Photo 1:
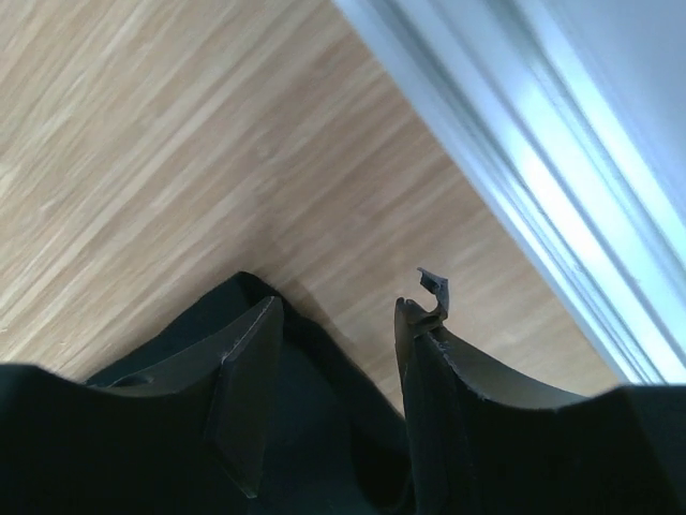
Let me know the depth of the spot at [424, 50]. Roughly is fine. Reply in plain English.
As far as I can tell, the spot at [424, 50] is 0.15m from the camera.
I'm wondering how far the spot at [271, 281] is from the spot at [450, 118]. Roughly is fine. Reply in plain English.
Between the spot at [450, 118] and the spot at [271, 281], the distance is 0.09m.
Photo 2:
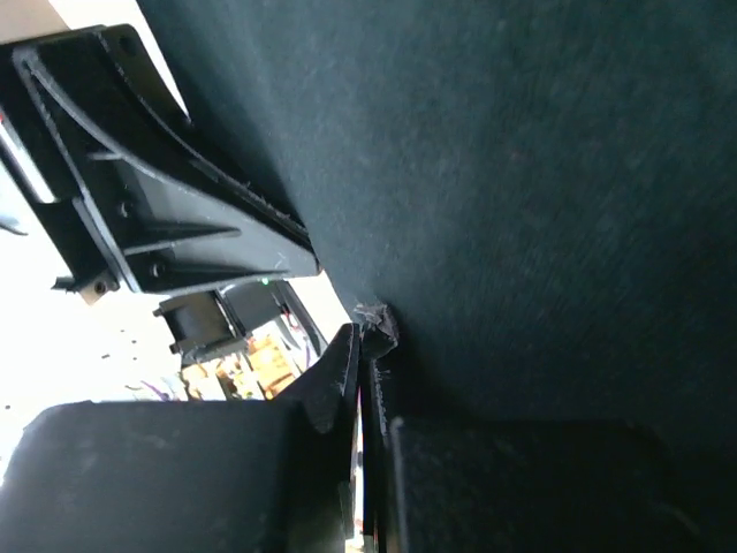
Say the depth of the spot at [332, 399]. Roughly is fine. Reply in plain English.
The depth of the spot at [332, 399] is 0.08m.
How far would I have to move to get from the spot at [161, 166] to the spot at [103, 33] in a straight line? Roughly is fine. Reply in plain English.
The vector from the spot at [161, 166] to the spot at [103, 33] has a length of 0.05m.
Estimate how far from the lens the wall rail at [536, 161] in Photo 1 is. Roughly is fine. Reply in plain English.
The range from the camera to the wall rail at [536, 161] in Photo 1 is 0.16m.
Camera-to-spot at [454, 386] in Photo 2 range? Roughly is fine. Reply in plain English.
The distance from the camera to the spot at [454, 386] in Photo 2 is 0.12m.
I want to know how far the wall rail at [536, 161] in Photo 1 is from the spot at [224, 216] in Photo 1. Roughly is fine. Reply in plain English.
Going straight from the wall rail at [536, 161] in Photo 1 to the spot at [224, 216] in Photo 1 covers 0.12m.
